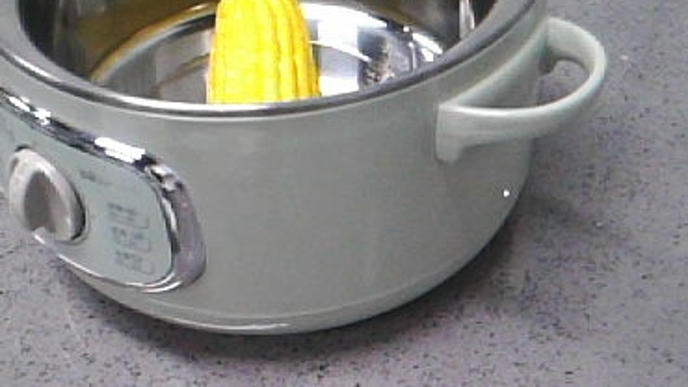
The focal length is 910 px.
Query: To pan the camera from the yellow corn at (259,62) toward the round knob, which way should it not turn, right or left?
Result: right
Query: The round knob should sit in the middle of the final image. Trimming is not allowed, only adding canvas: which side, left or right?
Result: left
